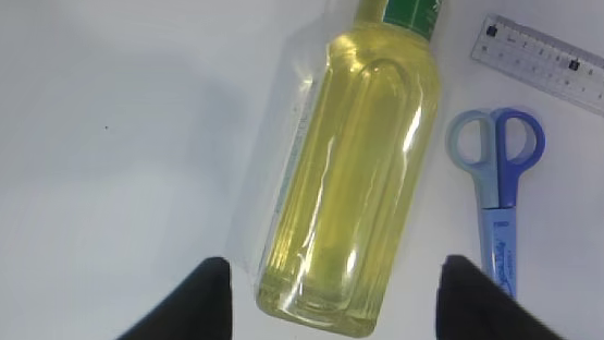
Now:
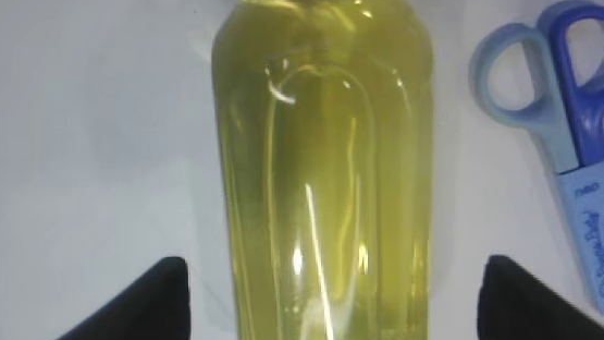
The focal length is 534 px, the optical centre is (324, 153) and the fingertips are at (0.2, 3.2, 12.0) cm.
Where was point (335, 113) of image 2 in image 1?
[384, 104]
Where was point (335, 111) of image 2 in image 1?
[384, 102]
